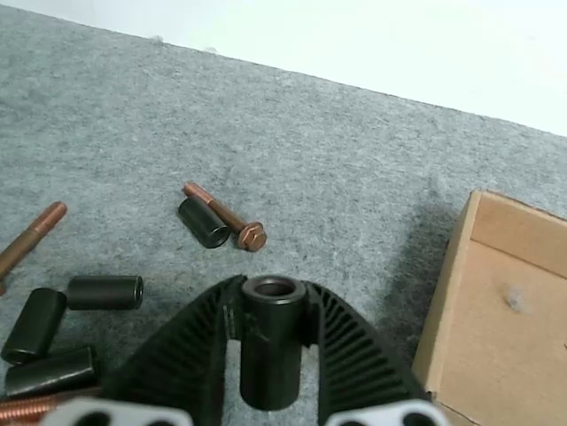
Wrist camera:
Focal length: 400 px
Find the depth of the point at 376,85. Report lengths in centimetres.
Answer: Approximately 42.6 centimetres.
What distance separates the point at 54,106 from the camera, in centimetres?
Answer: Approximately 33.0 centimetres.
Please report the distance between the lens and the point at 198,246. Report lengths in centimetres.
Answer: Approximately 24.6 centimetres.
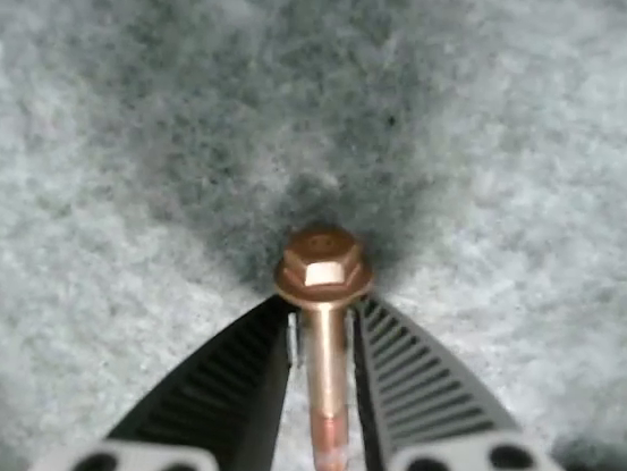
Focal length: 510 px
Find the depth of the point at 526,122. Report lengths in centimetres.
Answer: Approximately 9.4 centimetres.
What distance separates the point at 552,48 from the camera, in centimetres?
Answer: Approximately 8.8 centimetres.
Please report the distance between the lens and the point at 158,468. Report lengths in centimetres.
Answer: Approximately 7.2 centimetres.
